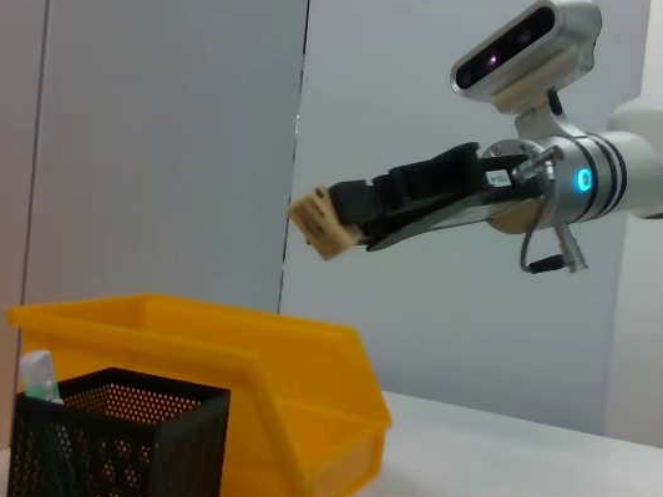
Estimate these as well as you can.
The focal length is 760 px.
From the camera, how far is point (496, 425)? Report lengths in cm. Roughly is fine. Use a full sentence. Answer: In this image, the depth of point (496, 425) is roughly 77 centimeters.
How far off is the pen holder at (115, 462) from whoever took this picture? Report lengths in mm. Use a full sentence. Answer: The pen holder at (115, 462) sits 324 millimeters from the camera.
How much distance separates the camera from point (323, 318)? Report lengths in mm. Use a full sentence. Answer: The camera sees point (323, 318) at a depth of 940 millimeters.
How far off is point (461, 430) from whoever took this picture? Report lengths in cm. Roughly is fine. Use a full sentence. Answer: Point (461, 430) lies at roughly 74 centimeters from the camera.
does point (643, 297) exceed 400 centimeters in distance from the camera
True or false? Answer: false
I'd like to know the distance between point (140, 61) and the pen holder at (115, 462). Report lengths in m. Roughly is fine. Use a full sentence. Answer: The real-world distance between point (140, 61) and the pen holder at (115, 462) is approximately 0.44 meters.
